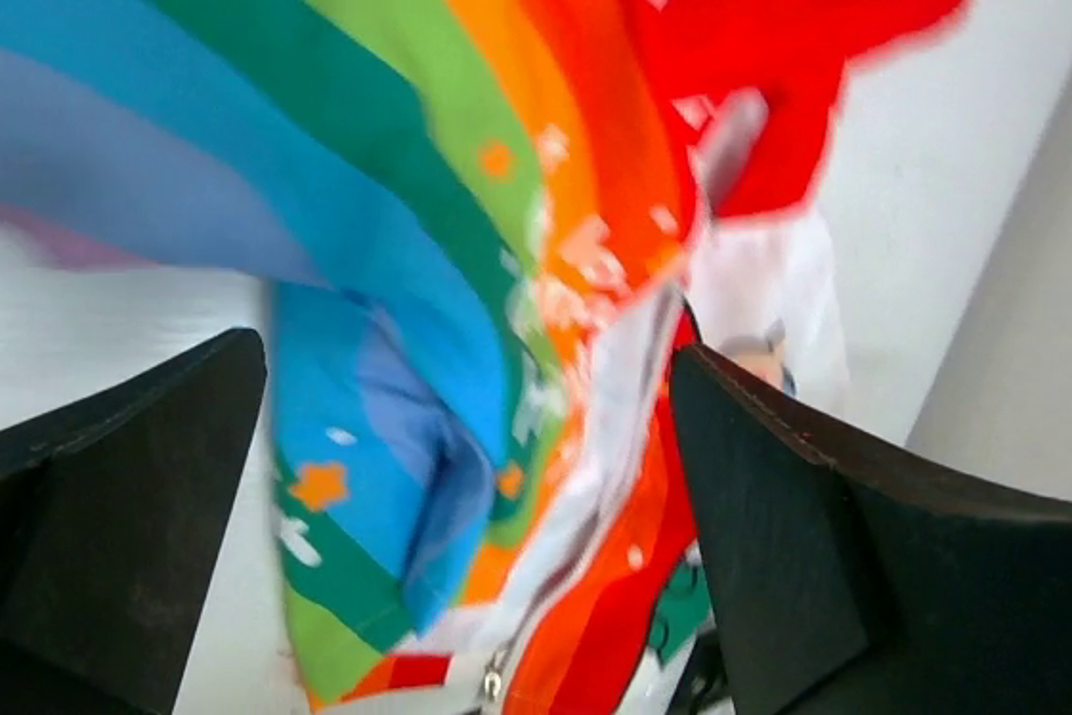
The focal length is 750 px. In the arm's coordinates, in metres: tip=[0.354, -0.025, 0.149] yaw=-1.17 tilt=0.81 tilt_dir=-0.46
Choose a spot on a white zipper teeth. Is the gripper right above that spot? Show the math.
White zipper teeth: at (503, 662)
Where the gripper would land: (228, 198)
Error right in the picture ≈ 0.135 m
Error up in the picture ≈ -0.329 m
Picture right, in the arm's axes = (cos(yaw), sin(yaw)) = (cos(-1.17), sin(-1.17)) = (0.390, -0.921)
Picture up, in the arm's axes = (-sin(yaw), cos(yaw)) = (0.921, 0.390)
Move = error right × picture right + error up × picture up = 0.135 × (0.390, -0.921) + (-0.329) × (0.921, 0.390) = (-0.250, -0.253) m
New position = tip + move = (0.354, -0.025) + (-0.250, -0.253) = (0.104, -0.278) m
Distance to move = √((-0.250)² + (-0.253)²) = 0.356 m
Lined up (within 0.02 m)? 0.356 ≥ 0.02, so no
